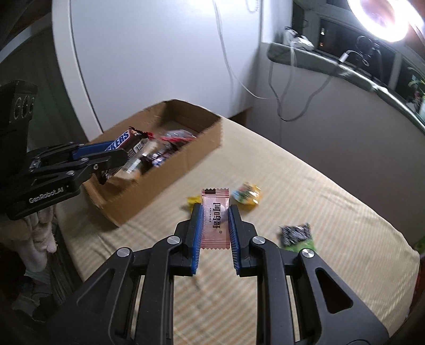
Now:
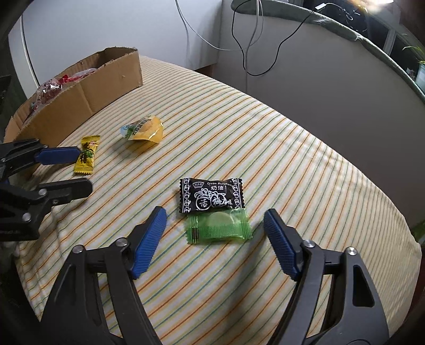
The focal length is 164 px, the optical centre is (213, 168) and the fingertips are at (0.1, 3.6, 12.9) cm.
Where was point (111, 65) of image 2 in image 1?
[207, 133]
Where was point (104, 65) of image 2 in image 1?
[203, 134]
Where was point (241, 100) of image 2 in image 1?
[298, 166]
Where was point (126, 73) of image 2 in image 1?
[214, 138]
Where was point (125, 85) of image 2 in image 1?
[210, 147]
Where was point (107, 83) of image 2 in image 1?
[201, 148]
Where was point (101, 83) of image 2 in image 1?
[198, 148]
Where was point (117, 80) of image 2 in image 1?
[207, 144]
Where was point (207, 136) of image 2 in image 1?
[286, 198]
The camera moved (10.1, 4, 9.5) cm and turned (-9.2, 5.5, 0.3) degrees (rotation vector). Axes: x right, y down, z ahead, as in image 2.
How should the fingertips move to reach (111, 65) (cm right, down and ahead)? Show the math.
Match in image 1: (207, 133)
Lens distortion: too large to triangulate
Estimated depth ≈ 15.6 cm
Right of the camera ≈ -13.8 cm
Down from the camera ≈ -13.9 cm
Offset = (right, down, depth) - fingertips = (-13.8, -13.9, 15.6) - (0.1, 3.6, 12.9) = (-13.9, -17.5, 2.7) cm
Between the fingers? no
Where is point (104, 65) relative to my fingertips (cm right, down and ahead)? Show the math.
Match in image 1: (203, 134)
Lens distortion: too large to triangulate
Estimated depth ≈ 14.8 cm
Right of the camera ≈ -14.4 cm
Down from the camera ≈ -13.5 cm
Offset = (right, down, depth) - fingertips = (-14.4, -13.5, 14.8) - (0.1, 3.6, 12.9) = (-14.5, -17.1, 1.9) cm
Between the fingers? no
